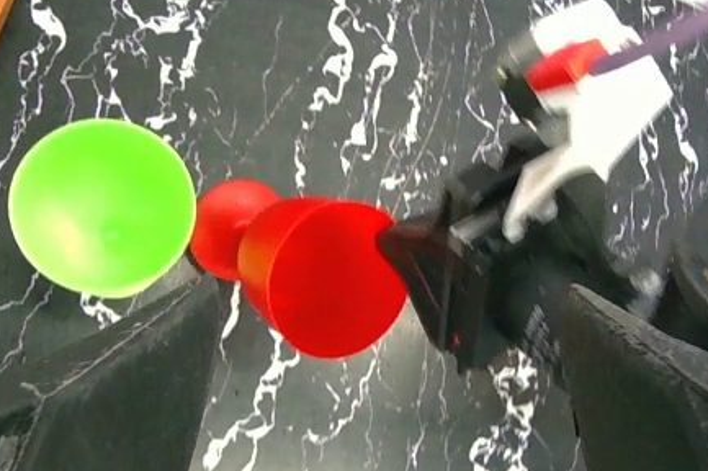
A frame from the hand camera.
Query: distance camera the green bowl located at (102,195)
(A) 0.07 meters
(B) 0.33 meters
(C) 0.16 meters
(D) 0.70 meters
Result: B
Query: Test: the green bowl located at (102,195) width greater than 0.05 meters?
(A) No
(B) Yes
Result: B
